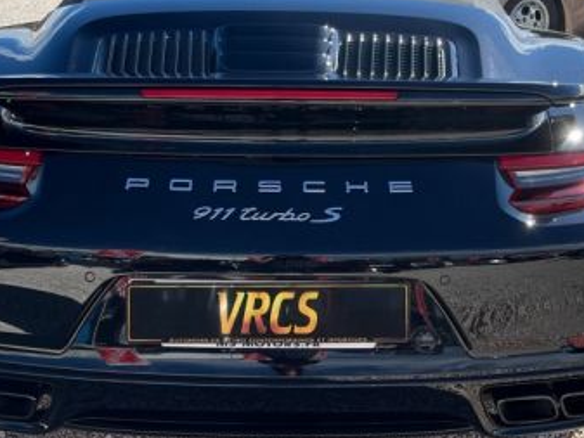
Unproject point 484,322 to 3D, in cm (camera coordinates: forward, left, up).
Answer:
(191, -39, -21)

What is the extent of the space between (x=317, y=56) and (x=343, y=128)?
27 centimetres

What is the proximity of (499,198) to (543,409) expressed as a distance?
0.46 meters

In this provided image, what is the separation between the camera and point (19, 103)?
6.27 ft

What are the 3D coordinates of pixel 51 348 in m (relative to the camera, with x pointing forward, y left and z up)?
(1.92, 0.49, -0.26)

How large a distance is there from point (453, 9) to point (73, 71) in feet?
3.25

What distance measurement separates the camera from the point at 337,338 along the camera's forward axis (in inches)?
74.6

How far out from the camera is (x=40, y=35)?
2332mm

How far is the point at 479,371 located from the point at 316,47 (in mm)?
804

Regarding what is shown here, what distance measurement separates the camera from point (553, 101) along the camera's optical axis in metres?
1.92

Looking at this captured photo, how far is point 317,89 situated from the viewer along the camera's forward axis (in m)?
1.91

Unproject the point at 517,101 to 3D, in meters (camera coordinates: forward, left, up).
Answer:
(1.90, -0.47, 0.24)

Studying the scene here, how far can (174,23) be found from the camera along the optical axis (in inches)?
86.9

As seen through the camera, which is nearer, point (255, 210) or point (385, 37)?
point (255, 210)

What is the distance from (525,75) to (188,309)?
3.04 ft

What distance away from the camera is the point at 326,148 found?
1.91 metres

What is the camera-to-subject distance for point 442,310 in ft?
6.22

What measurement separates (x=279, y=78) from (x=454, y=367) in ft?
2.31

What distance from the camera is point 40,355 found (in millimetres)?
1926
